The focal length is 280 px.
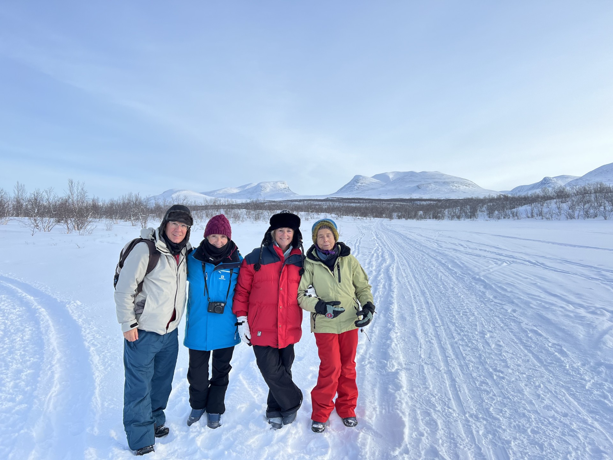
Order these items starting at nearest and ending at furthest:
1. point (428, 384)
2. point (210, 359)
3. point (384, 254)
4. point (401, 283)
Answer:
point (428, 384) → point (210, 359) → point (401, 283) → point (384, 254)

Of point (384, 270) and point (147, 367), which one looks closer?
point (147, 367)

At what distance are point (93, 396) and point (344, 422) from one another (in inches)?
91.0

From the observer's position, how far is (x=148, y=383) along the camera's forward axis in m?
2.15

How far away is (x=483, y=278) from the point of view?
21.4ft

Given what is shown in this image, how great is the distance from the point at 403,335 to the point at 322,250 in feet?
7.40

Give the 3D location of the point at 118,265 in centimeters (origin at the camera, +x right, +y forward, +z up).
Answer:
(-139, 211, -27)

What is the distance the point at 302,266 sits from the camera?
8.10 ft

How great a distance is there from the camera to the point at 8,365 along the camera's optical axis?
10.2ft

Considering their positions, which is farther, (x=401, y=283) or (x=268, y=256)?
(x=401, y=283)

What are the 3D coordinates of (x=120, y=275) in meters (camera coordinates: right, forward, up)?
(-1.31, 2.01, -0.33)

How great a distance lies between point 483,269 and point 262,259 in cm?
714

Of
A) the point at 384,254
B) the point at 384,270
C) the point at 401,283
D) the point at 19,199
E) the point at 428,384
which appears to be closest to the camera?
the point at 428,384

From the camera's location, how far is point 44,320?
4314 millimetres

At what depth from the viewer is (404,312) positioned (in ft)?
15.5

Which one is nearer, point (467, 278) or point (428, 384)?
point (428, 384)

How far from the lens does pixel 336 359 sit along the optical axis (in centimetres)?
242

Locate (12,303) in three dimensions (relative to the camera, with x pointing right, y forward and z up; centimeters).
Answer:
(-505, 489, -127)

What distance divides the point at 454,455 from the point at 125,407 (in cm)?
240

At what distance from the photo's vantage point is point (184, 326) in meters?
4.41

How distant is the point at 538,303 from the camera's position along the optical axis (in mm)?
4793

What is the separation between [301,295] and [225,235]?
32.2 inches

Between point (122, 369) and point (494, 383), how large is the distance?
386 centimetres
